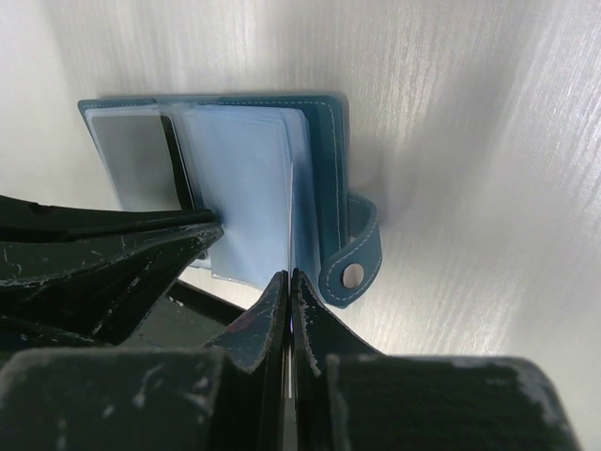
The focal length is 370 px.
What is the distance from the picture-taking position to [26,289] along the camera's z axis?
12.7 centimetres

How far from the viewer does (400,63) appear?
124mm

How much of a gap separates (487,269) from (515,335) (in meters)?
0.03

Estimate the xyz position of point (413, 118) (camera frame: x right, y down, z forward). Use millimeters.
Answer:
(40, -39, 131)

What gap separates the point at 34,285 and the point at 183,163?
0.288 ft

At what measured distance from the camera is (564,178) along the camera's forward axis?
116 mm

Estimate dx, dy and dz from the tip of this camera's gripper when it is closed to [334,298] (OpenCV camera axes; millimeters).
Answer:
(18, 8, 0)

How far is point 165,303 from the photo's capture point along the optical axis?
279 millimetres

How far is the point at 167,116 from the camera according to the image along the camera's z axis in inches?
6.99

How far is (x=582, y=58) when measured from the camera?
10.1 cm

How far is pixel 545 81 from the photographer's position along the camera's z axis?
0.352 ft

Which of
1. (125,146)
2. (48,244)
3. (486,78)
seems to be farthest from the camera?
(125,146)

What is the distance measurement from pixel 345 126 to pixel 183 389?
128mm

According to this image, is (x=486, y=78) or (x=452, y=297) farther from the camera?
(x=452, y=297)

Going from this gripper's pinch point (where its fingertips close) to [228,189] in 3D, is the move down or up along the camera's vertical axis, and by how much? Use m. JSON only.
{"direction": "up", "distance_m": 0.039}

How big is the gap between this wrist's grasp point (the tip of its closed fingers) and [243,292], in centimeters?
8.7

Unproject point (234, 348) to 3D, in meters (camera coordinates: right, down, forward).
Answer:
(-0.013, 0.024, 0.075)

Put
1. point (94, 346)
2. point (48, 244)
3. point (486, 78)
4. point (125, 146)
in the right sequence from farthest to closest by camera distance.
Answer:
1. point (125, 146)
2. point (94, 346)
3. point (48, 244)
4. point (486, 78)

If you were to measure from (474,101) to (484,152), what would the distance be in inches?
0.69

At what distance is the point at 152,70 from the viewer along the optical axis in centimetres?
18.0

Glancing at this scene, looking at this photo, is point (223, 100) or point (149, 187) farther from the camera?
point (149, 187)

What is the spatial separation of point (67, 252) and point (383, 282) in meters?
0.13

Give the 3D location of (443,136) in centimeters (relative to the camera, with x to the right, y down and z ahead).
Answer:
(5.0, -3.2, 12.8)

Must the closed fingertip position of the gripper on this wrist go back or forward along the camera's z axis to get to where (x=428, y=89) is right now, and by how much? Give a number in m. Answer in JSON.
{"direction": "back", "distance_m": 0.025}

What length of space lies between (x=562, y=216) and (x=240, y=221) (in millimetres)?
135

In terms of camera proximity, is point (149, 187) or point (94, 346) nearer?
point (94, 346)

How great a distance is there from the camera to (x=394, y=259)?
162 millimetres
